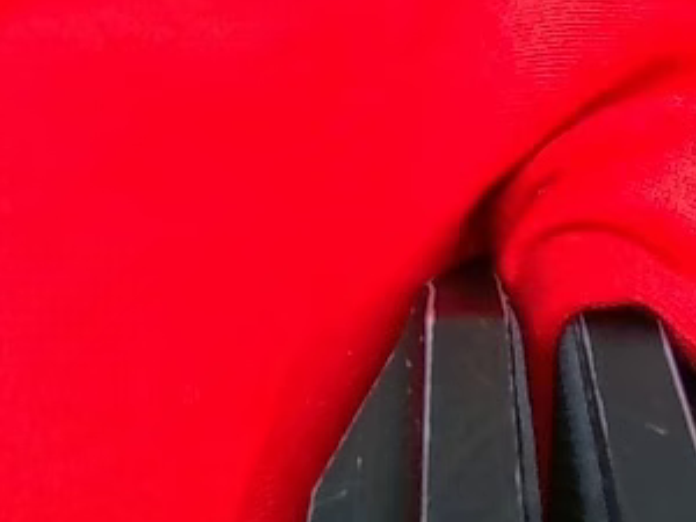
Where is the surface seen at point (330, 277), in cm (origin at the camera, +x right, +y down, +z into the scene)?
(-0.2, 0.2, 9.4)

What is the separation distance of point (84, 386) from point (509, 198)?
48mm

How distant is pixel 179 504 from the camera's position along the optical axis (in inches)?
3.59

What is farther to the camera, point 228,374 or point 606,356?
point 228,374

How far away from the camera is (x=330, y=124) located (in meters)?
0.107

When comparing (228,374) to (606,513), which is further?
(228,374)

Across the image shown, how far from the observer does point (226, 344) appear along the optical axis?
9.8 centimetres

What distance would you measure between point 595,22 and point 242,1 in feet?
0.175

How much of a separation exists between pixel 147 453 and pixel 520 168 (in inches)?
1.82

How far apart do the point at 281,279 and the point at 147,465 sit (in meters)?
0.022

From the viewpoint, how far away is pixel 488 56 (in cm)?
8.9

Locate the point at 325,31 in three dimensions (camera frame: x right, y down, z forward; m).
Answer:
(-0.003, -0.029, 0.114)

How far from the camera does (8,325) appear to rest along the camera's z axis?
0.342 feet

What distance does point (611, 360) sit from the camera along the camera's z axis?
2.67 inches

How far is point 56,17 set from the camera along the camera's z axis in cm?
12.6

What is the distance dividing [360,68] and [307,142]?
11mm

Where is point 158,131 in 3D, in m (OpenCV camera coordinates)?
(-0.023, -0.016, 0.114)

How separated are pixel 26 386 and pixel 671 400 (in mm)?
66

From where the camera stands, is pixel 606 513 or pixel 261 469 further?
pixel 261 469

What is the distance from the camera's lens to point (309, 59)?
11.3 centimetres

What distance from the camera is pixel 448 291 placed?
78 millimetres
